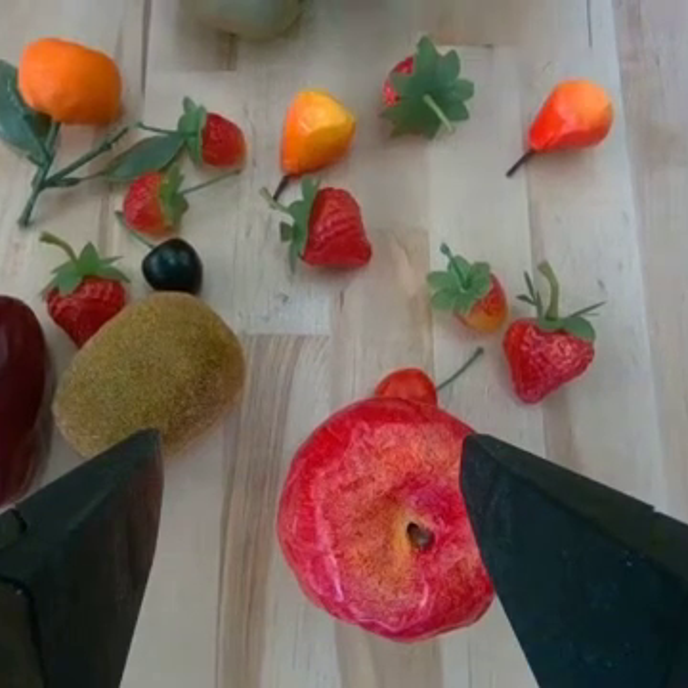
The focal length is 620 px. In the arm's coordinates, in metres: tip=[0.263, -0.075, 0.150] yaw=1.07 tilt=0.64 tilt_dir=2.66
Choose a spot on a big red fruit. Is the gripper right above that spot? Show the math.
Big red fruit: pixel (387, 507)
Spot straight below the gripper: (294, 491)
Gap right in the image ≈ 0.027 m
Gap up in the image ≈ -0.005 m
Image right, in the arm's axes = (cos(yaw), sin(yaw)) = (cos(1.07), sin(1.07)) = (0.480, 0.877)
Image up, in the arm's axes = (-sin(yaw), cos(yaw)) = (-0.877, 0.480)
Move = gap right × image right + gap up × image up = 0.027 × (0.480, 0.877) + (-0.005) × (-0.877, 0.480) = (0.017, 0.021) m
Target = tip + move = (0.263, -0.075) + (0.017, 0.021) = (0.280, -0.054) m
Distance to move = √(0.017² + 0.021²) = 0.027 m
Lined up (within 0.02 m)? 0.027 ≥ 0.02, so no
